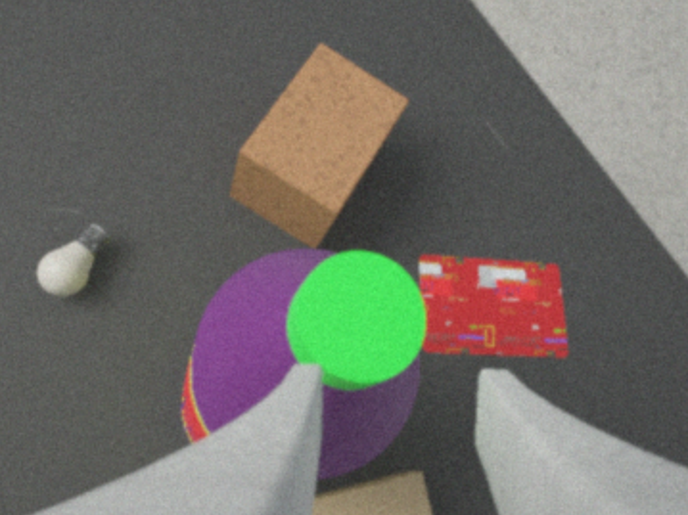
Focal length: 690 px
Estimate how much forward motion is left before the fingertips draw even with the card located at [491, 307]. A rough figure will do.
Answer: ~24 cm
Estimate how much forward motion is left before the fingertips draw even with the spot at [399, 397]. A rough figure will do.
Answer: ~5 cm
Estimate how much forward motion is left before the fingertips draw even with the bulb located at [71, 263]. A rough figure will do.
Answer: ~17 cm
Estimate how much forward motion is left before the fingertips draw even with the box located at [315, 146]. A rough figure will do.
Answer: ~19 cm
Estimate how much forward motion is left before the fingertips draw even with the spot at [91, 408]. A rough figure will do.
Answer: ~17 cm
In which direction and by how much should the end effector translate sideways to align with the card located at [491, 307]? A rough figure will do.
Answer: 7 cm to the right
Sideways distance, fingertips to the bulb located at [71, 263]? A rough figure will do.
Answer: 14 cm to the left
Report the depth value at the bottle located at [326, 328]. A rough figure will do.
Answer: ~15 cm
